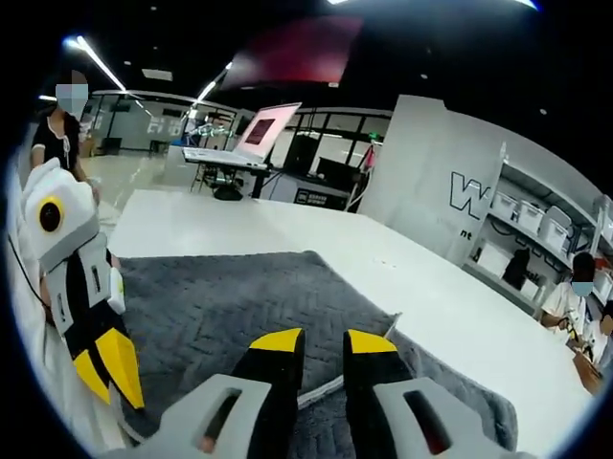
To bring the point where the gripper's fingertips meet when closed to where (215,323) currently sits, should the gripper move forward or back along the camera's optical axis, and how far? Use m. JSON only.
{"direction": "forward", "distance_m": 0.036}

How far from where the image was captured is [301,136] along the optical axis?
8.802ft

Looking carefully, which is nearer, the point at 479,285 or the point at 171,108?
the point at 479,285

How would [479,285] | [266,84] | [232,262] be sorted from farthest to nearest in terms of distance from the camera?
[479,285]
[266,84]
[232,262]

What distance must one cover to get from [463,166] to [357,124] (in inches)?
95.87

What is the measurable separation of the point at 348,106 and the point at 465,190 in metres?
3.115

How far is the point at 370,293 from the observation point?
341 millimetres

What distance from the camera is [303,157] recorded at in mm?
2746

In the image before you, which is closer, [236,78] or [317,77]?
[317,77]

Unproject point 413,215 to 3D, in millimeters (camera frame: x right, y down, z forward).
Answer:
(576, -140, 1132)

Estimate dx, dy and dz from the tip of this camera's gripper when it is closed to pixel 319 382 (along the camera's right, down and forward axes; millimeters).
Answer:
(-11, 70, 15)

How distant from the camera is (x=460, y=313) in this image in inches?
14.44

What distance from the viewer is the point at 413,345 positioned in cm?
22.6

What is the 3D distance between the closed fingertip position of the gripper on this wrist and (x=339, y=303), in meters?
0.146

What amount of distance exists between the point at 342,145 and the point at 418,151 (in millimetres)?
2006

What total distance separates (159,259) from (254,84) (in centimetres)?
70.9

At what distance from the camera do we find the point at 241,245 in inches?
13.59

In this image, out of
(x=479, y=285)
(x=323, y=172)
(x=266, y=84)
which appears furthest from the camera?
(x=323, y=172)

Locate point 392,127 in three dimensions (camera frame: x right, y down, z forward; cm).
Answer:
(108.0, -163.1, 250.7)

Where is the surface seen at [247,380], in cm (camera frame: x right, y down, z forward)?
(-2.4, 4.8, 5.3)

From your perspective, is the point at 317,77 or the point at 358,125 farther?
the point at 358,125

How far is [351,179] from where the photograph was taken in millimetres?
2811

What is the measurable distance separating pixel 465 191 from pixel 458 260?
89.5cm

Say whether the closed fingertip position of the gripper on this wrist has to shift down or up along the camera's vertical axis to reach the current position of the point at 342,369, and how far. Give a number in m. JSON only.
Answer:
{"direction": "down", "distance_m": 0.069}

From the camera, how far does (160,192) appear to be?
1.439ft

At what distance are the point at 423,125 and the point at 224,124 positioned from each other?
5.294 metres

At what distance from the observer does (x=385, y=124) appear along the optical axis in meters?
3.272
